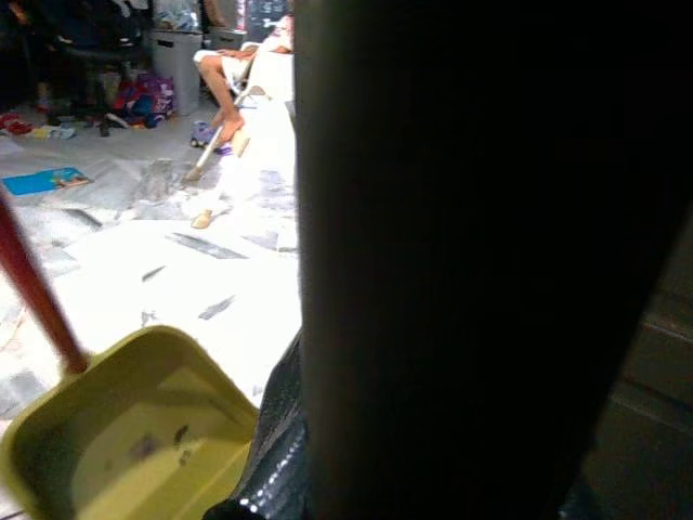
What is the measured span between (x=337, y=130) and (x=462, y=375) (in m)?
0.037

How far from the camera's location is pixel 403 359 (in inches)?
2.36

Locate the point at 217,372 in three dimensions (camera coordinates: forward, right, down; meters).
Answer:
(0.600, -0.175, 0.161)

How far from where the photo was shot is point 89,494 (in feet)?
1.759

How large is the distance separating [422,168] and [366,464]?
44 millimetres

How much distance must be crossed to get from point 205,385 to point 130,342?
14.7 centimetres

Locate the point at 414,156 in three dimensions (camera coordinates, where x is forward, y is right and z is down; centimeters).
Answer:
(5.2, 0.8, -1.2)

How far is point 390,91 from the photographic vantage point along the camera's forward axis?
0.166 ft

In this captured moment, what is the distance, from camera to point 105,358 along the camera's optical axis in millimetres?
503

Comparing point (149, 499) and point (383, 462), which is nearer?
point (383, 462)

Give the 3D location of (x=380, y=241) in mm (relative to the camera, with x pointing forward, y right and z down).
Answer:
(55, 4, -2)

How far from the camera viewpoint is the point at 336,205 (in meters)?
0.055

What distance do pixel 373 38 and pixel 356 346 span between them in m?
0.039

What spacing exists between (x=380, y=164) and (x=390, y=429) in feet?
0.124

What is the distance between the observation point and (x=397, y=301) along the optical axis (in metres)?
0.057

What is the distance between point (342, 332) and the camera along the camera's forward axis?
0.204ft

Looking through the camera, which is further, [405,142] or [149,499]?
[149,499]

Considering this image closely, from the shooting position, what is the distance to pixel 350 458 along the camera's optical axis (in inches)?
2.60

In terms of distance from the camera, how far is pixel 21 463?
0.479 meters

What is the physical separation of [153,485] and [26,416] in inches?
7.46
